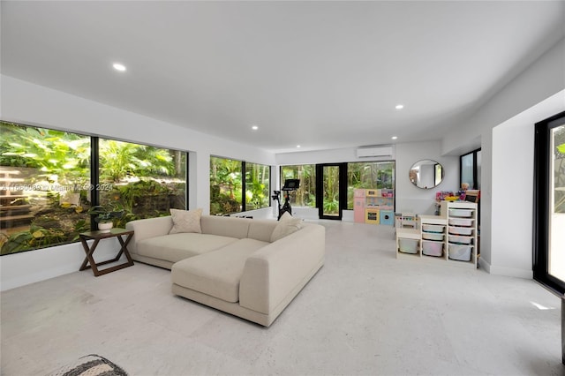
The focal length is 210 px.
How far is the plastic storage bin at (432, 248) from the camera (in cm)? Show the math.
Edges: (421, 248), (443, 248)
Actual size ≈ 33.3 cm
Apparent size = 443 - 421 = 22 px
Depth = focal length · actual size / apparent size = 210 · 33.3 / 22 = 317.9 cm
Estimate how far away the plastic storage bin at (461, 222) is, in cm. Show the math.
Edges: (448, 221), (472, 223)
Actual size ≈ 35.4 cm
Apparent size = √((472 - 448)² + (223 - 221)²) = 24 px
Depth = focal length · actual size / apparent size = 210 · 35.4 / 24 = 309.8 cm
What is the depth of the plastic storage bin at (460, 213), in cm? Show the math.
Edges: (448, 212), (472, 213)
Actual size ≈ 35.7 cm
Apparent size = √((472 - 448)² + (213 - 212)²) = 24 px
Depth = focal length · actual size / apparent size = 210 · 35.7 / 24 = 312.4 cm
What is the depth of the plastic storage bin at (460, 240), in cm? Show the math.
Edges: (448, 238), (472, 240)
Actual size ≈ 34.9 cm
Apparent size = √((472 - 448)² + (240 - 238)²) = 24 px
Depth = focal length · actual size / apparent size = 210 · 34.9 / 24 = 305.4 cm
